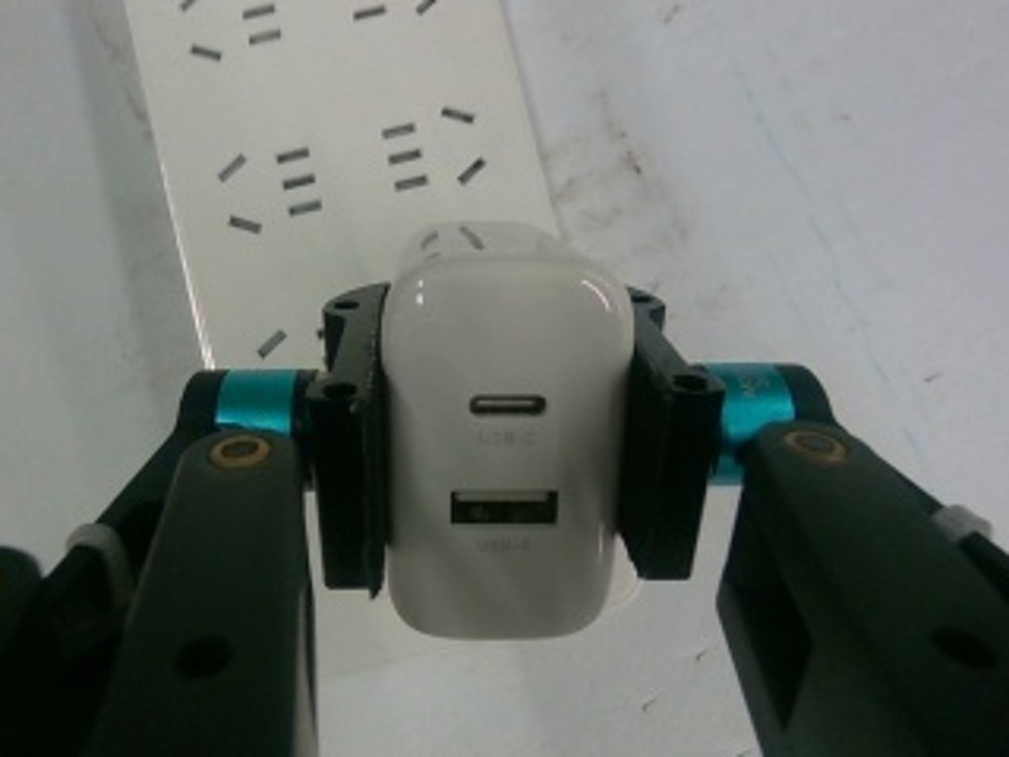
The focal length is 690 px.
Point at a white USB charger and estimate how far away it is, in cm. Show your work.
Position in the image: (493, 443)
Opposite edges: (389, 430), (622, 430)
Apparent size = 622 - 389 = 233 px
Physical size ≈ 3.3 cm
Distance from the camera = focal length × physical size / apparent size = 690 × 3.3 / 233 = 9.8 cm
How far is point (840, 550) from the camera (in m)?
0.06
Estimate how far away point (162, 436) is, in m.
0.18
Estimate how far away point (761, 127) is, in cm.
18.8
